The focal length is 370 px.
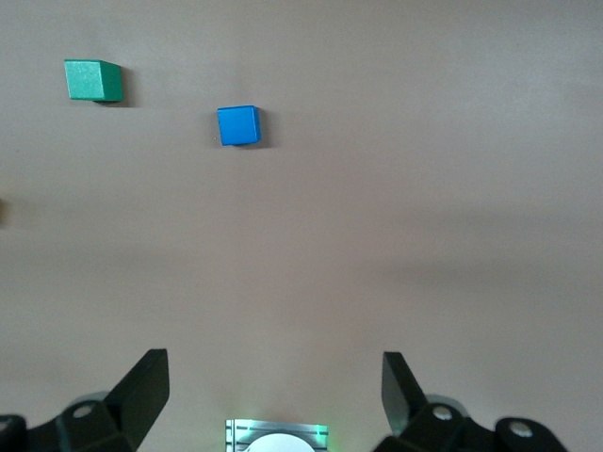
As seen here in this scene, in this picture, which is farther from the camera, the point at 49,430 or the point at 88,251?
the point at 88,251

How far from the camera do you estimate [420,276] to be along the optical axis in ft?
1.969

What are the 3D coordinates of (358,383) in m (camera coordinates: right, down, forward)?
(0.100, 0.285, 0.663)

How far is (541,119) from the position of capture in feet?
1.729

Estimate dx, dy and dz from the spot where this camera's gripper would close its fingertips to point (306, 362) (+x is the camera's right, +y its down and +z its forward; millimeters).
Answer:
(16, 181, 488)

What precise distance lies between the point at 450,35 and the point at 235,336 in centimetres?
57.8

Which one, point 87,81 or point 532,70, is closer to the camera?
point 87,81

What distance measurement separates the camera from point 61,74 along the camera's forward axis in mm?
522

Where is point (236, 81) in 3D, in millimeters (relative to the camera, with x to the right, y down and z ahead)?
(-96, -210, 521)

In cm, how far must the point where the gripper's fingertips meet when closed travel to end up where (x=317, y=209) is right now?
41.9

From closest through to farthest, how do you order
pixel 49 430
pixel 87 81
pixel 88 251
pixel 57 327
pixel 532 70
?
pixel 49 430 → pixel 87 81 → pixel 532 70 → pixel 88 251 → pixel 57 327

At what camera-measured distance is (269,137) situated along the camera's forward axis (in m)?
0.543

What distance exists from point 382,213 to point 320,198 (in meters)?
0.099

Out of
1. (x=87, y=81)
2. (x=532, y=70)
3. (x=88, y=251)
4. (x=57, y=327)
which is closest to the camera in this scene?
(x=87, y=81)

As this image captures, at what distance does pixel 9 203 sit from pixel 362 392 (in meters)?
0.678

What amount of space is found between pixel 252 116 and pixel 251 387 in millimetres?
481

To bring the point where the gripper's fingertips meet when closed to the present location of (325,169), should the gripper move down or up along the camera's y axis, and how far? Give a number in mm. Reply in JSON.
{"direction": "up", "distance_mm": 149}

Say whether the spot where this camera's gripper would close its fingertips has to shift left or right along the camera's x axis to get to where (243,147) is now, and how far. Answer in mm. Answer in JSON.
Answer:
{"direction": "left", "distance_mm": 80}

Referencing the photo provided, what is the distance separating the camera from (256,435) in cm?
70.4

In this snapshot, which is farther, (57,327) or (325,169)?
(57,327)

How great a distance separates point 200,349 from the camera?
25.56 inches

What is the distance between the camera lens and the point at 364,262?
59.5cm

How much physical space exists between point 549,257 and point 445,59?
0.357 m

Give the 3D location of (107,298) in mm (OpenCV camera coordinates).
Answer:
(-337, 122, 624)

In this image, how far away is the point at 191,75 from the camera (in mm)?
520

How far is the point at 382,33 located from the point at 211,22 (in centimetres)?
23.7

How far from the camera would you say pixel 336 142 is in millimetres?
543
